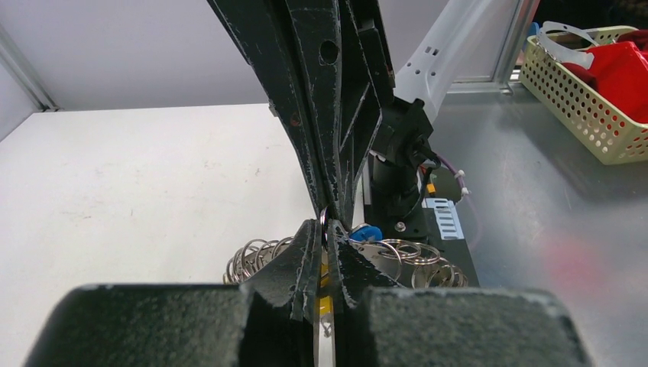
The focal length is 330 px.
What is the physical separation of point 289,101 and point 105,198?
0.486 metres

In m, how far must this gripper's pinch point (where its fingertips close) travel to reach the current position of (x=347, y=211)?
0.019

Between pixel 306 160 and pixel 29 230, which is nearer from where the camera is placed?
pixel 306 160

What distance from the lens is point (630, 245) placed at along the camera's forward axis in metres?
0.410

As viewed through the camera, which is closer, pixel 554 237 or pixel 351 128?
pixel 351 128

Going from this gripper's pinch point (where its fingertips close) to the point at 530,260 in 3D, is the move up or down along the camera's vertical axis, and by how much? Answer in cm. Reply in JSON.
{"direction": "down", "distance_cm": 7.3}

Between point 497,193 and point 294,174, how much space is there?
30.4cm

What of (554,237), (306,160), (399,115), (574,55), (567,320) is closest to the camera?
(567,320)

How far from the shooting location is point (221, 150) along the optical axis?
0.573 m

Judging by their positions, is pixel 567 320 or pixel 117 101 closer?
pixel 567 320

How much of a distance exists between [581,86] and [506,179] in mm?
196

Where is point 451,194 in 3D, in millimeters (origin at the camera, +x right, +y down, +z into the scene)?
(179, 12, 479)

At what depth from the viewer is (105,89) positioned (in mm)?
717

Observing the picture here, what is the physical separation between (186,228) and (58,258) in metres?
0.169

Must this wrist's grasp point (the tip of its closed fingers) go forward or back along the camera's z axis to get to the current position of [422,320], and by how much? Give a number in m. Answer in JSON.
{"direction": "back", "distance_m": 0.118}

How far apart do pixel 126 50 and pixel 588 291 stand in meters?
0.852

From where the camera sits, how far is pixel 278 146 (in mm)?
572

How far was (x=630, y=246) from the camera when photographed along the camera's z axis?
409 millimetres

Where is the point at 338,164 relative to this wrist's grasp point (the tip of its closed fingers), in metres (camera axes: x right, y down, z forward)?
(0.006, -0.028, 0.003)

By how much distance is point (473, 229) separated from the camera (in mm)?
440

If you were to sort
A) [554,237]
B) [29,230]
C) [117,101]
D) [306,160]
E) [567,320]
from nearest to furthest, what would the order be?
[567,320] < [306,160] < [554,237] < [29,230] < [117,101]

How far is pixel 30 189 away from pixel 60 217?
0.343 feet

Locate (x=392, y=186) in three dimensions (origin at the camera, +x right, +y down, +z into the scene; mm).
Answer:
(86, 0, 443)

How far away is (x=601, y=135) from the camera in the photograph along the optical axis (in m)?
0.496

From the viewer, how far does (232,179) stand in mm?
523

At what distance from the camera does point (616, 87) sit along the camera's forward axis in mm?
509

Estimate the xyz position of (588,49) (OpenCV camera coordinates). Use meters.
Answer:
(0.440, -0.232, 0.555)
